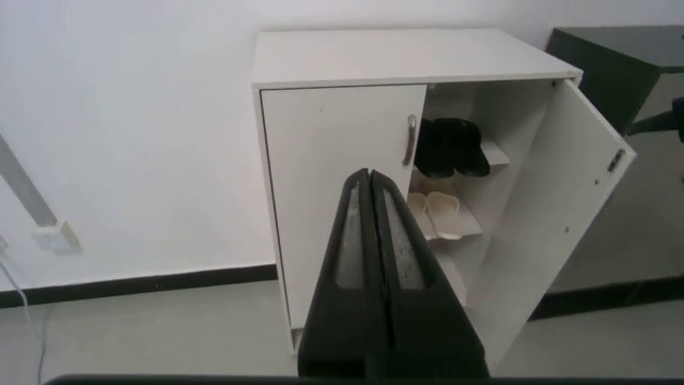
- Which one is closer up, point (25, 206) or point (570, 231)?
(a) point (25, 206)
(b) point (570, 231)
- (b)
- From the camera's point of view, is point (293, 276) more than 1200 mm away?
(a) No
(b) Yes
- (a)
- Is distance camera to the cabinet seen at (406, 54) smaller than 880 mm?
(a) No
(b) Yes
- (b)
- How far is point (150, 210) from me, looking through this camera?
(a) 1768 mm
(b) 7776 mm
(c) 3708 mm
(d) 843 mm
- (d)
